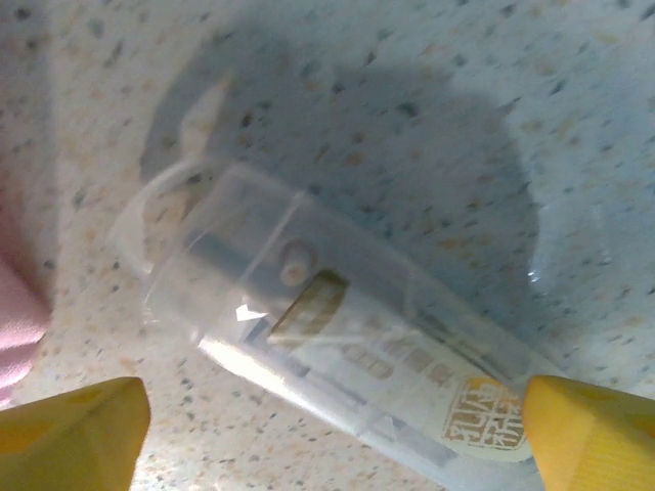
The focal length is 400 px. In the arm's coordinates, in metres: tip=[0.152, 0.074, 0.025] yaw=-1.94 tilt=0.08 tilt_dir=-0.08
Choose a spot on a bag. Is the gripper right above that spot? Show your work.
Bag: pixel (15, 317)
Going straight down, the gripper lands at: (335, 389)
Error right in the image: about -0.085 m
Error up in the image: about 0.012 m
Image right, in the arm's axes = (cos(yaw), sin(yaw)) = (cos(-1.94), sin(-1.94)) = (-0.361, -0.933)
Image up, in the arm's axes = (-sin(yaw), cos(yaw)) = (0.933, -0.361)
Move = error right * image right + error up * image up = -0.085 * (-0.361, -0.933) + 0.012 * (0.933, -0.361) = (0.042, 0.075) m
New position = tip + move = (0.152, 0.074) + (0.042, 0.075) = (0.194, 0.149) m
Length of the move = sqrt(0.042^2 + 0.075^2) = 0.086 m
Lined up (within 0.02 m)? 0.086 >= 0.02, so no
